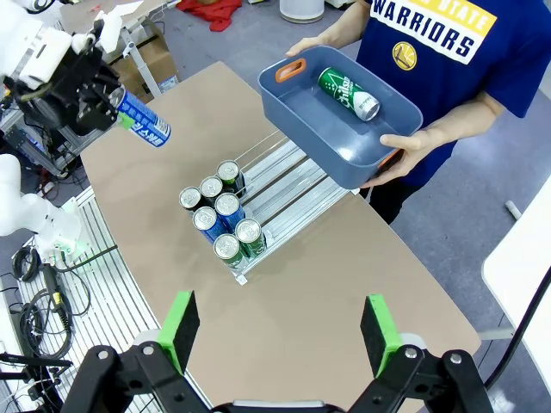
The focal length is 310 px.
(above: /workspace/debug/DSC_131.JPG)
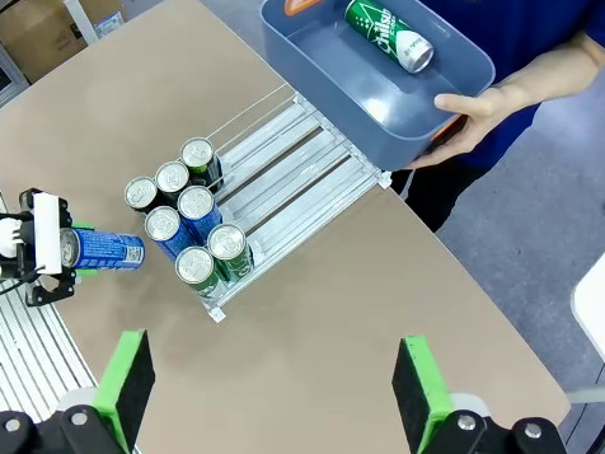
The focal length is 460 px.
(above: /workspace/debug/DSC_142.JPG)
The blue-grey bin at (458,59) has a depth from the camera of 22.5 inches.
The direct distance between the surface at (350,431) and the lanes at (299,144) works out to 19.6 inches.
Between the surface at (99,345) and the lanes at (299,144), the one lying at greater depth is the lanes at (299,144).
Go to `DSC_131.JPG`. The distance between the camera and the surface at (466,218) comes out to 65.3 inches.
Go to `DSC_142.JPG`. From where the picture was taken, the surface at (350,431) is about 25.6 inches away.
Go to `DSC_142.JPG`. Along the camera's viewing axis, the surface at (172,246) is 24.6 inches out.
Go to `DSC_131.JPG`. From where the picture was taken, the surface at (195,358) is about 25.7 inches away.
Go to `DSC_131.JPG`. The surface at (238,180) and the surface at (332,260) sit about 11.4 inches from each other.
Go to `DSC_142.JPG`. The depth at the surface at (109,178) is 31.4 inches.
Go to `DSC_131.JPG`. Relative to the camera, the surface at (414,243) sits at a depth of 64.5 inches.
